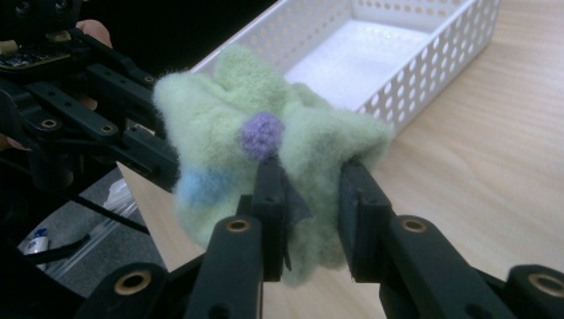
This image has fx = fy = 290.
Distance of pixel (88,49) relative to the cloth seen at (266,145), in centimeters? 16 centimeters
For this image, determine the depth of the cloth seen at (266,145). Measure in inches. 3 inches
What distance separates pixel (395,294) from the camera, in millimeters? 63 millimeters
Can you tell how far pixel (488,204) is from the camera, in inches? 8 inches
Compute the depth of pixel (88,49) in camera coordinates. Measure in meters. 0.18 meters
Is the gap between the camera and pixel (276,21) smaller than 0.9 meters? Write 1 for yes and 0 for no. 1
